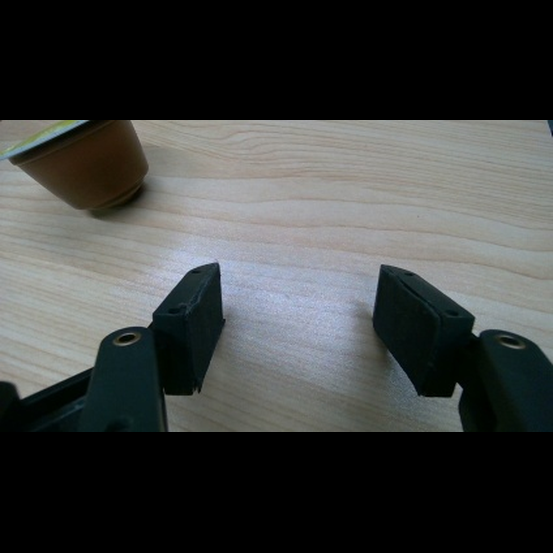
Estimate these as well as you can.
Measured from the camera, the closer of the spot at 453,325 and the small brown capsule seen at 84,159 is the spot at 453,325.
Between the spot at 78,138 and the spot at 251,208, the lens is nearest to the spot at 78,138.
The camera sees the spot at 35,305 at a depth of 0.109 meters.
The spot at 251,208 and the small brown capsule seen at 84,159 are 0.067 meters apart.
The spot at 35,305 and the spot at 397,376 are 0.138 meters apart.
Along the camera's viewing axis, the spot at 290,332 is 0.105 meters out.
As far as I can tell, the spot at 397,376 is 0.098 meters from the camera.
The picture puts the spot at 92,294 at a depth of 0.112 meters.
